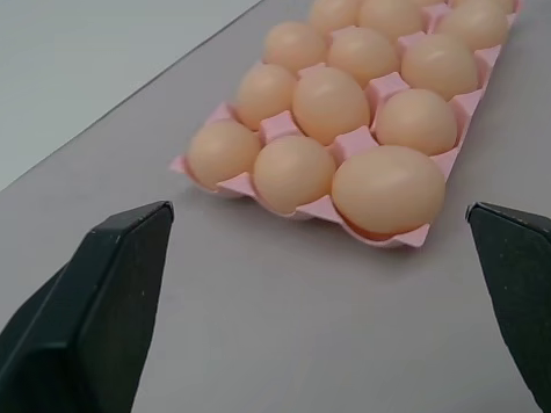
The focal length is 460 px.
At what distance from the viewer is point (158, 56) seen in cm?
38.1

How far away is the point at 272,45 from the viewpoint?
27.6 cm

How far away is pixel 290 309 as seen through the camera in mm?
204

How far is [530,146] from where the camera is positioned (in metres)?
0.242

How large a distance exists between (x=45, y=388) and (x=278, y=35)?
25.2 cm

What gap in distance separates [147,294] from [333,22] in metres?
0.256

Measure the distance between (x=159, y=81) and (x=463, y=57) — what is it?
22.4 cm

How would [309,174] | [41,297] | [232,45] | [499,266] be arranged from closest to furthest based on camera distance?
1. [41,297]
2. [499,266]
3. [309,174]
4. [232,45]

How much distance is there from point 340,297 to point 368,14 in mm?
179

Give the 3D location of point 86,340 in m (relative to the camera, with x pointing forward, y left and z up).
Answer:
(0.062, 0.026, -0.018)

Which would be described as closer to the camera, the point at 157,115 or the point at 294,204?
the point at 294,204

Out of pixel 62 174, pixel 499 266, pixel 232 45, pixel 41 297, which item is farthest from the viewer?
pixel 232 45

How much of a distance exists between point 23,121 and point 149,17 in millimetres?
160

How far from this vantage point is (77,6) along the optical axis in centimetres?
48.8

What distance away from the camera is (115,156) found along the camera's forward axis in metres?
0.301

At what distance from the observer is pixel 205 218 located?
0.251 m

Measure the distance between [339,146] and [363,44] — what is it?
0.069m

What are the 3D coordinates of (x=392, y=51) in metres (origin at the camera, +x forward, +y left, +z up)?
(0.258, -0.067, 0.089)

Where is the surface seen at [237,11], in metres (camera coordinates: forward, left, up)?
(0.411, 0.035, 0.178)

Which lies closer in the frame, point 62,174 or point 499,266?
point 499,266

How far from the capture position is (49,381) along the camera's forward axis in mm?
61

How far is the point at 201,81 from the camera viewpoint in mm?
344

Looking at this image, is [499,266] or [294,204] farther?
[294,204]
